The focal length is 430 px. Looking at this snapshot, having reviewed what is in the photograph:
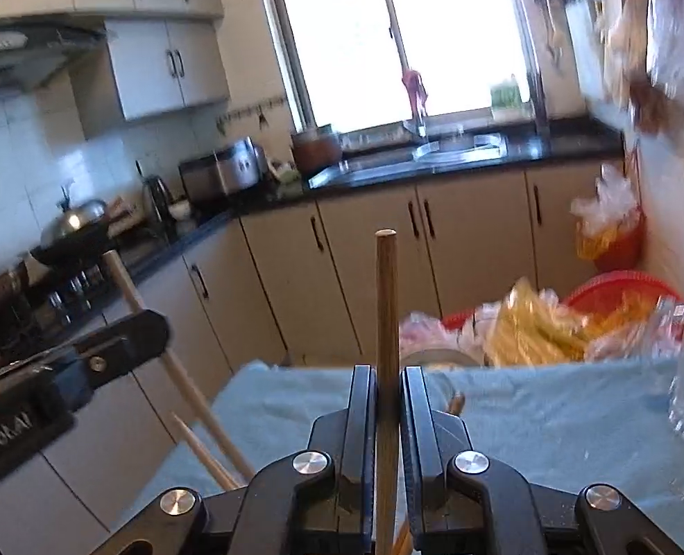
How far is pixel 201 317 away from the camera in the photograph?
4.701ft

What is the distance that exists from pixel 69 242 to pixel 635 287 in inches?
61.30

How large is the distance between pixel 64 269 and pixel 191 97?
986 mm

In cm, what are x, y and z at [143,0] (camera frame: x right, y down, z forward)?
(-83.5, -110.7, 132.4)

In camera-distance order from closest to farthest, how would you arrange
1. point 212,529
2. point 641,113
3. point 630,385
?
point 212,529 < point 630,385 < point 641,113

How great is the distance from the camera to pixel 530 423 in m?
0.410

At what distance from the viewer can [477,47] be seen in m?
1.631

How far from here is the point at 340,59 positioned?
6.178 feet

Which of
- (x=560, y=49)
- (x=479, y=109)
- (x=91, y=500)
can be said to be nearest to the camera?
(x=91, y=500)

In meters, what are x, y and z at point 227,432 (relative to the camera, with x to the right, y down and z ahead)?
(-0.154, 0.205, 0.528)

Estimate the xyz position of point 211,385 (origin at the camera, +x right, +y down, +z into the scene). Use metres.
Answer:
(-0.470, 0.386, 1.448)

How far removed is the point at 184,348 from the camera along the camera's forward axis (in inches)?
52.91

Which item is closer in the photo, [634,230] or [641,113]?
[641,113]

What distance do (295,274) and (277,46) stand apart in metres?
1.124

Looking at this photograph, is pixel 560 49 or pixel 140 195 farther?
pixel 140 195

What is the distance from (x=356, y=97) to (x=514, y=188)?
102.7cm

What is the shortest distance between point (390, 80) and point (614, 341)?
159.2 centimetres

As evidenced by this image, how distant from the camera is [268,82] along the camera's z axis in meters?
1.937

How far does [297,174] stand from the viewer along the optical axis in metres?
1.907

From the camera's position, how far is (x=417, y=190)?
1378 mm

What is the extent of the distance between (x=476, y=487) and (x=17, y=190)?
1743mm

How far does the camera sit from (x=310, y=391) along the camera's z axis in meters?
0.571
